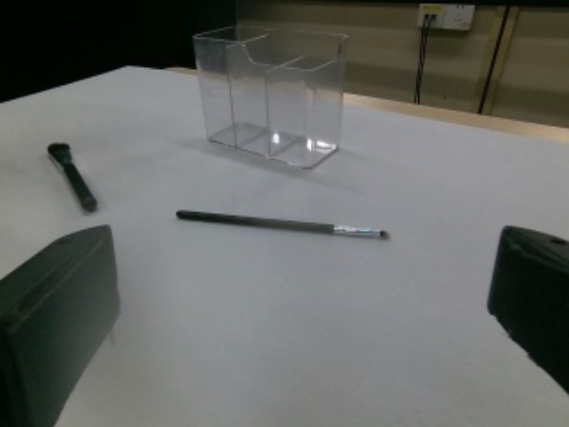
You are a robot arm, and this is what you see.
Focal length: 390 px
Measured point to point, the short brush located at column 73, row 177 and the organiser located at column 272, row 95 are 7 inches apart.
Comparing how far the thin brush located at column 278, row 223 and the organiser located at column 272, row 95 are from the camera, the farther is the organiser.
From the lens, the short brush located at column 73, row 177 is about 13 inches away.
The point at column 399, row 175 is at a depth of 13 inches.
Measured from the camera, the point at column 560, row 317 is 3 inches away.
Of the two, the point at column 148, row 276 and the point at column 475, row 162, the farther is the point at column 475, row 162.
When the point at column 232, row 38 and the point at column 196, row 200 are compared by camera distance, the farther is the point at column 232, row 38.
